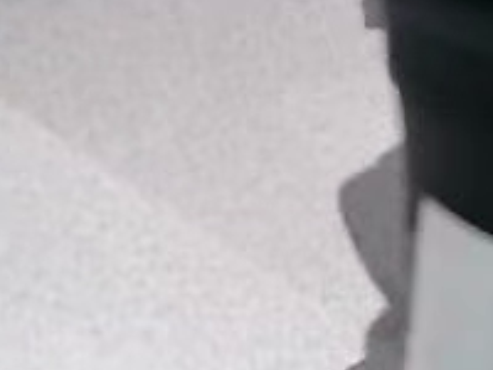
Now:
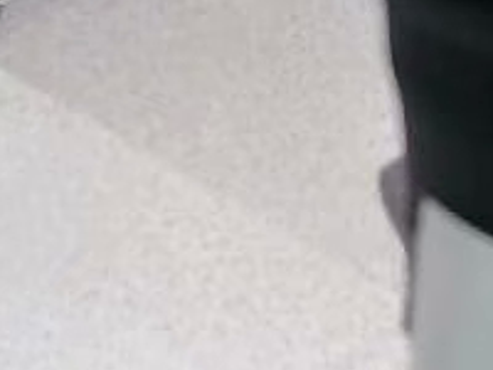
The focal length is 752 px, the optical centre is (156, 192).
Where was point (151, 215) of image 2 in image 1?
[86, 218]
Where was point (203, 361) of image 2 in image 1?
[130, 366]
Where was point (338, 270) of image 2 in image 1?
[269, 279]
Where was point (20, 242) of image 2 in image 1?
out of view
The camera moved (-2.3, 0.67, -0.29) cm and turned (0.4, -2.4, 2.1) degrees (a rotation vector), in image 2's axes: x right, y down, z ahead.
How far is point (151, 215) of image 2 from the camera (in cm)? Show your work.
Same point in image 1: (86, 218)
Lens distortion: small
Without the rotation = (86, 218) rotated by (-0.4, 2.4, -2.1) degrees = (119, 225)
Shift in x = 119 - 151 = -32 px
Pixels from centre = 119 - 156 = -37 px
Depth = (focal length · move right - pixels from centre · move ahead) / shift = (752 · (-2.3) - (-37) · (-0.29)) / (-32) = (-1729.6 - 10.73) / (-32) = -1740.33 / (-32) = 54.4 cm
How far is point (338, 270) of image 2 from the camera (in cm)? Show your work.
Same point in image 1: (269, 279)
Lens distortion: small
Without the rotation = (269, 279) rotated by (-0.4, 2.4, -2.1) degrees = (305, 280)
Shift in x = 305 - 338 = -33 px
Pixels from centre = 305 - 156 = 149 px
Depth = (focal length · move right - pixels from centre · move ahead) / shift = (752 · (-2.3) - 149 · (-0.29)) / (-33) = (-1729.6 - (-43.21)) / (-33) = -1686.39 / (-33) = 51.1 cm
